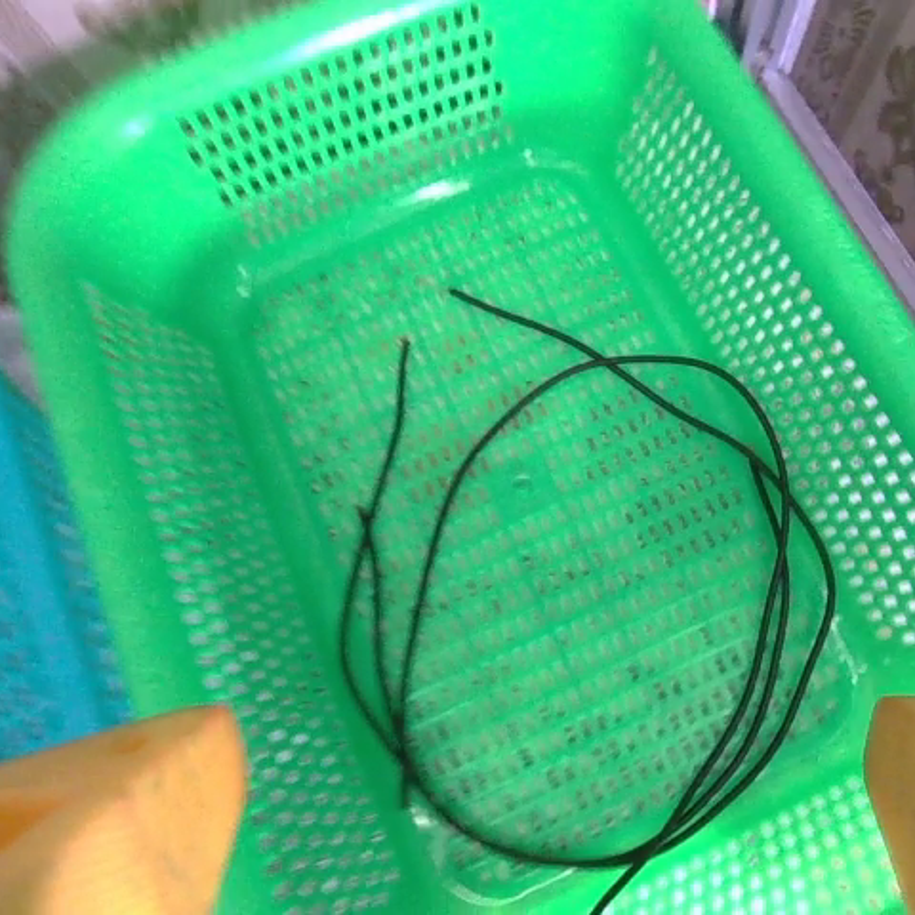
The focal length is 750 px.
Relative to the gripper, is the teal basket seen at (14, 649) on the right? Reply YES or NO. NO.
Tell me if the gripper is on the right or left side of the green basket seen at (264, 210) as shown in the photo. Right.
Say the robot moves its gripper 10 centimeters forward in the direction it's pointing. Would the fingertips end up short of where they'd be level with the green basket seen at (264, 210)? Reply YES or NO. YES.
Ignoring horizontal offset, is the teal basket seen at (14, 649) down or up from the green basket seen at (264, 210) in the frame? Down.
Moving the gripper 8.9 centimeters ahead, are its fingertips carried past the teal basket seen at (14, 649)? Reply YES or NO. NO.
